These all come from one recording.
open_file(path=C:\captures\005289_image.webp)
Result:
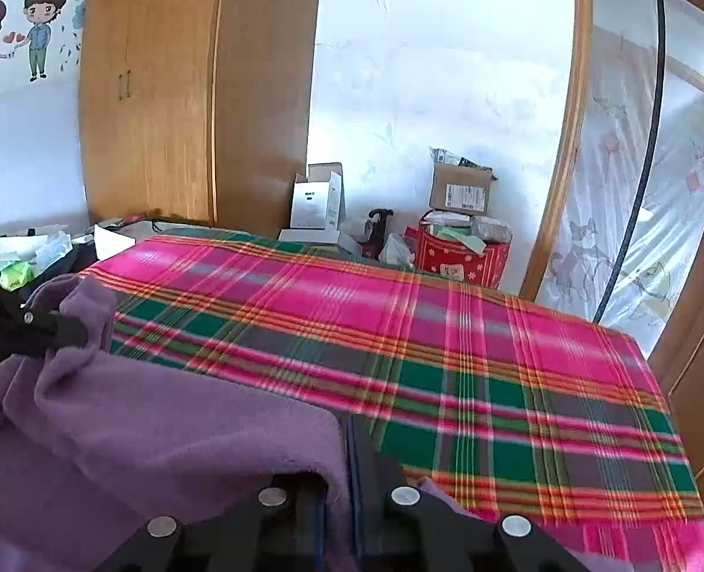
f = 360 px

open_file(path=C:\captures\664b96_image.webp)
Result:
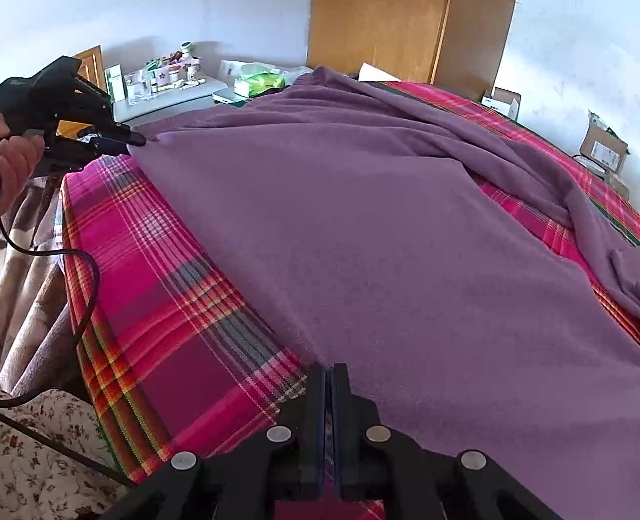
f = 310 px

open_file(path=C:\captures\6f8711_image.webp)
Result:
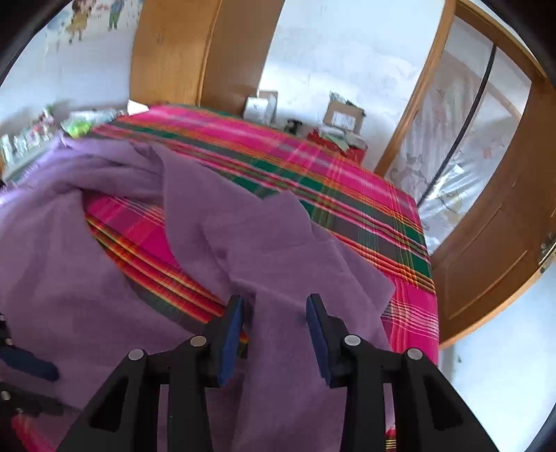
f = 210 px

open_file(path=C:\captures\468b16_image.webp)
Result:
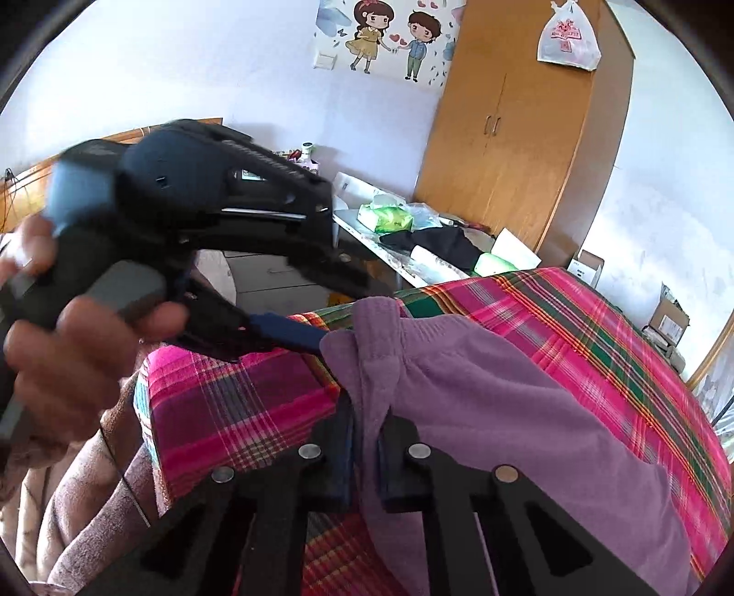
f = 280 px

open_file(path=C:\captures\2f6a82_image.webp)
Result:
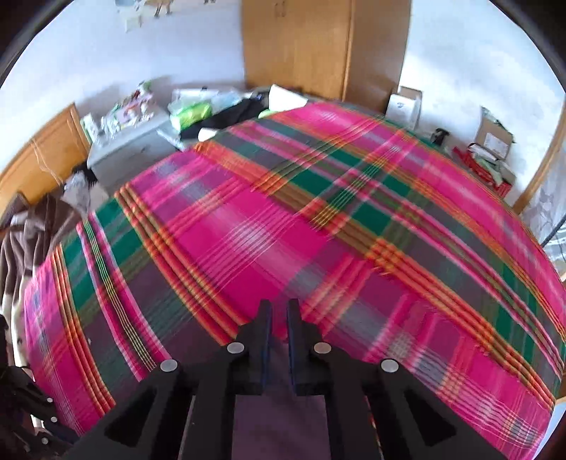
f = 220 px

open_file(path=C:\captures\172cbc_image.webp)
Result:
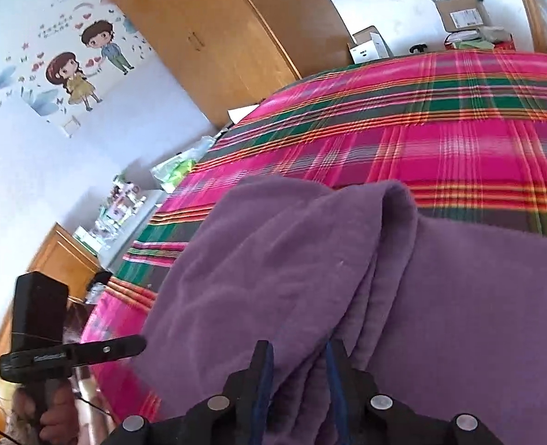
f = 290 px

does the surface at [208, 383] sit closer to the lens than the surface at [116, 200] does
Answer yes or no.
yes

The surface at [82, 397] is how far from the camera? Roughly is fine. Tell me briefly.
Around 25 inches.

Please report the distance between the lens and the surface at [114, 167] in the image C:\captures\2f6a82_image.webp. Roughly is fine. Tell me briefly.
26 inches, roughly.

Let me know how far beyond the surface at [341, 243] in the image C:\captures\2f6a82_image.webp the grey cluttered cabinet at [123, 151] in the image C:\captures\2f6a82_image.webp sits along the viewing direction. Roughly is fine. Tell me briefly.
Looks like 18 inches.

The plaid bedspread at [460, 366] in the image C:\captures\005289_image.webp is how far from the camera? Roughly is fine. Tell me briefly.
Somewhere near 12 inches.

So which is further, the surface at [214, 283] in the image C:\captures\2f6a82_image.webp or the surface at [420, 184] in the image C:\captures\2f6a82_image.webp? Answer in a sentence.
The surface at [420, 184] in the image C:\captures\2f6a82_image.webp is further.

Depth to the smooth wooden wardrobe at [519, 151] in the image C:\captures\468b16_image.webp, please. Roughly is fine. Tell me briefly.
Somewhere near 34 inches.

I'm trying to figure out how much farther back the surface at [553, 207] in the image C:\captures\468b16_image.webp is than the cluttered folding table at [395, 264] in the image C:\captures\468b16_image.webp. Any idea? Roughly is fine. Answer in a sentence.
My estimate is 7 inches.

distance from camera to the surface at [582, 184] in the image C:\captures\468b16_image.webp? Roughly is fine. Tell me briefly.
Estimated at 31 inches.

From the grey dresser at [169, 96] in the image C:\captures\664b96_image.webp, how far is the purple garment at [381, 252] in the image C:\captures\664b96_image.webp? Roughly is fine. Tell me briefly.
About 42 inches, straight-line.

